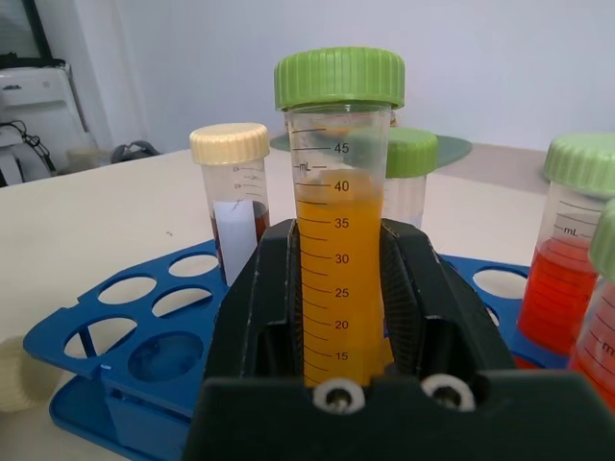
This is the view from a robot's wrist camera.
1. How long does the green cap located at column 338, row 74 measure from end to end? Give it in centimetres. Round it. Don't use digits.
three centimetres
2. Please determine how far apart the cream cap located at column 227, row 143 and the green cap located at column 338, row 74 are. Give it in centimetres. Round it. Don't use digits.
eight centimetres
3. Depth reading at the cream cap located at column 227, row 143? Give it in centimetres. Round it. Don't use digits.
fifteen centimetres
